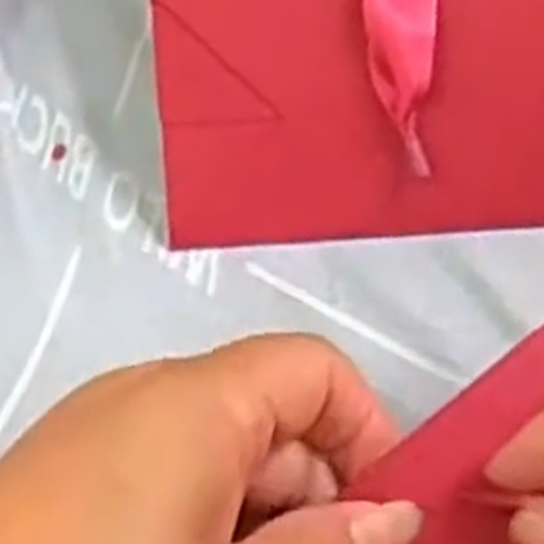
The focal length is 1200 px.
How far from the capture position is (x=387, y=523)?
0.847 feet

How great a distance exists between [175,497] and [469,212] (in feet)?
0.495

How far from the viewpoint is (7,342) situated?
0.327 meters

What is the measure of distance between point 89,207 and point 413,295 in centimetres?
9.6

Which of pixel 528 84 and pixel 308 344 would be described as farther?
pixel 528 84

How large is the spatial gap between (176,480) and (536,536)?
0.254ft

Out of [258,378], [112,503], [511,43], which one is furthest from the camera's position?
[511,43]

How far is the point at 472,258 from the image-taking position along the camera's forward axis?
32.9 cm

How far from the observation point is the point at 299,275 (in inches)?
12.96

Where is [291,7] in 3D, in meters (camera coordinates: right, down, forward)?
(0.005, -0.073, 0.329)

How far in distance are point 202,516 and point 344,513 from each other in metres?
0.046

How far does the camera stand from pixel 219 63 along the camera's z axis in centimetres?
33.0

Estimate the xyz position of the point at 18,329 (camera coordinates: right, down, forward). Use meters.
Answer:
(-0.068, 0.015, 0.328)

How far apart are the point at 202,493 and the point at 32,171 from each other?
16.2 centimetres

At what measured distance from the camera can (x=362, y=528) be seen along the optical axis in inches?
10.02

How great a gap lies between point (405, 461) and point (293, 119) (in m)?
0.109

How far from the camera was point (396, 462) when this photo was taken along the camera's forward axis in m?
0.268

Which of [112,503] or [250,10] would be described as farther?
[250,10]

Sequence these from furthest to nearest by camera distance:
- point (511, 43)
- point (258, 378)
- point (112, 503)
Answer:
point (511, 43), point (258, 378), point (112, 503)

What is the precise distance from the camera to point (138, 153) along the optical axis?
351 mm

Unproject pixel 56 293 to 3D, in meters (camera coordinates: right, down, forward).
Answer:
(-0.059, 0.006, 0.333)

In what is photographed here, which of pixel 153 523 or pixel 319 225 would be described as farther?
pixel 319 225

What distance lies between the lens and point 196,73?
33.0cm
